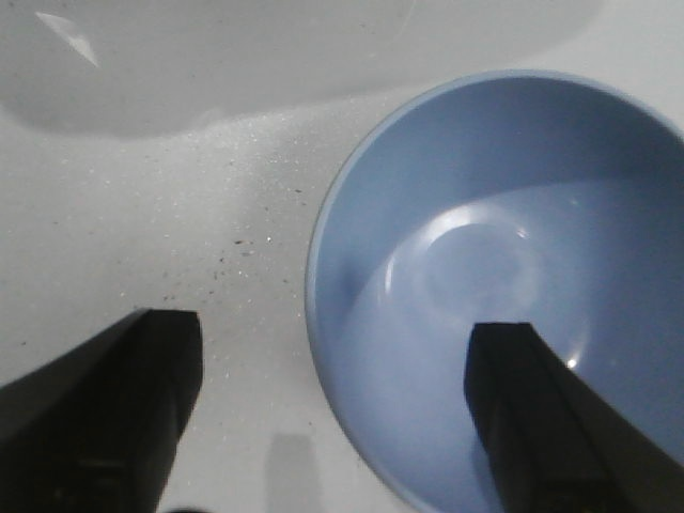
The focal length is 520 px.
Input: Find the distance between pixel x=305, y=410 and the camera.
1: 20 cm
2: 11 cm
Output: 1: 20 cm
Input: what depth is pixel x=247, y=444 at
1: 5 cm
2: 2 cm
3: 20 cm
4: 10 cm
Output: 3: 20 cm
Input: From the camera, how far is pixel x=112, y=174?
1: 41 cm
2: 21 cm
Output: 2: 21 cm
